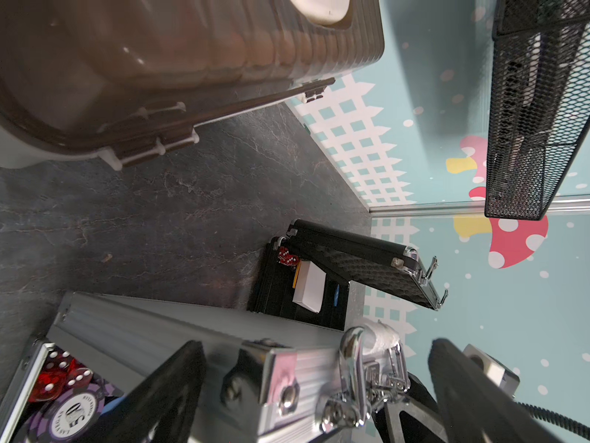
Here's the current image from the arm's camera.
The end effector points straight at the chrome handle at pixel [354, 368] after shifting 18 millimeters right and 27 millimeters down.
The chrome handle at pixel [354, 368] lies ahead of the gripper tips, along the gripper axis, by 13 millimeters.
